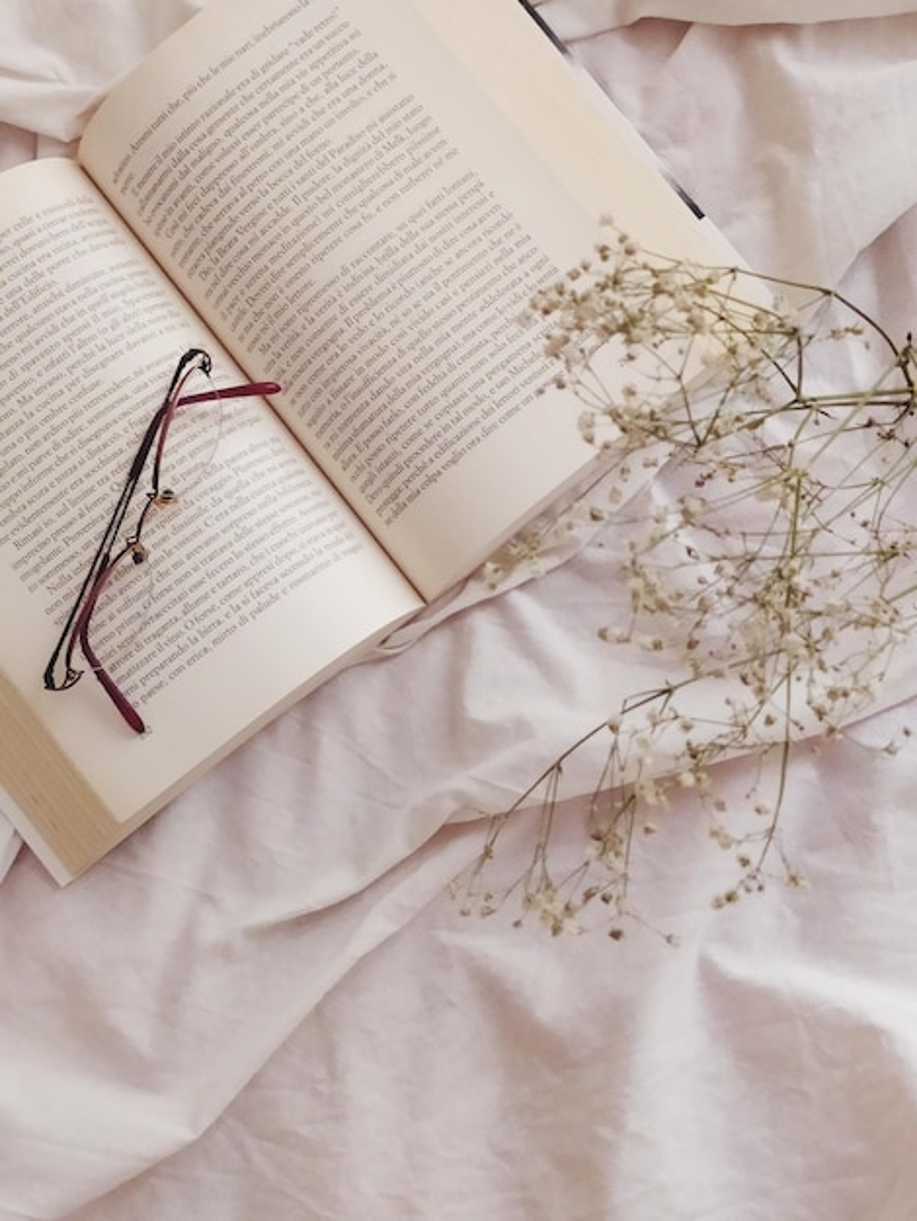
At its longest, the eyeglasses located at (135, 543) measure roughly 13.2 cm.
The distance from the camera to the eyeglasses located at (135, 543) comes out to 77.3 cm.
